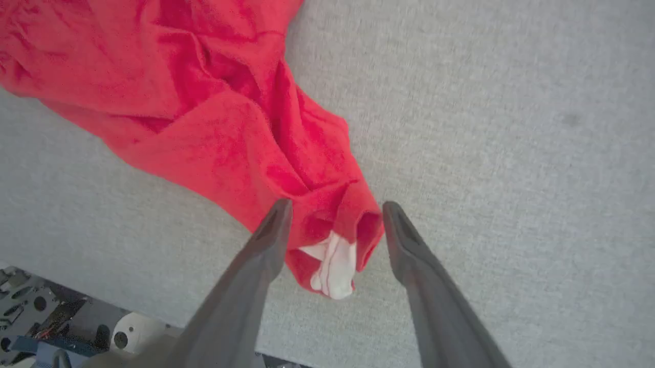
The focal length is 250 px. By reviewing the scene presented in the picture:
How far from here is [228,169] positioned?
0.487ft

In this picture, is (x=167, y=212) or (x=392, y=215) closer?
(x=392, y=215)

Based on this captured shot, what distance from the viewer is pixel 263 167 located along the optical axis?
0.132 m

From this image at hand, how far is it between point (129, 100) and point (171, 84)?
31 mm

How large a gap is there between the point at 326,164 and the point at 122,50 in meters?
0.134

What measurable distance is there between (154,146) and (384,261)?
155mm

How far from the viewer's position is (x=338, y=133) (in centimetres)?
14.9

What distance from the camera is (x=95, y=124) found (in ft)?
0.511

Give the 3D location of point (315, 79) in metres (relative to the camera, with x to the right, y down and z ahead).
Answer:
(-0.007, -0.065, 0.158)

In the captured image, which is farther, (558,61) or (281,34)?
(558,61)

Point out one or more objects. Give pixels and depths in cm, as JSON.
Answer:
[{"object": "white hem", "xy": [332, 266], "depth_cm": 13.5}]

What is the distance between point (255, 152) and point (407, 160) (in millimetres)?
90

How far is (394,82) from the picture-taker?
15.5cm

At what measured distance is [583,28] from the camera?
15.6 cm

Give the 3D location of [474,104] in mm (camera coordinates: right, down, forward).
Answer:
(89, -48, 153)

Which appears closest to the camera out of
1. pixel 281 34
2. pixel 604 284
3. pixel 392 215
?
pixel 392 215

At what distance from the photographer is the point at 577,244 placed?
0.153 m

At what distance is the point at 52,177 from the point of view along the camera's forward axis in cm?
16.7
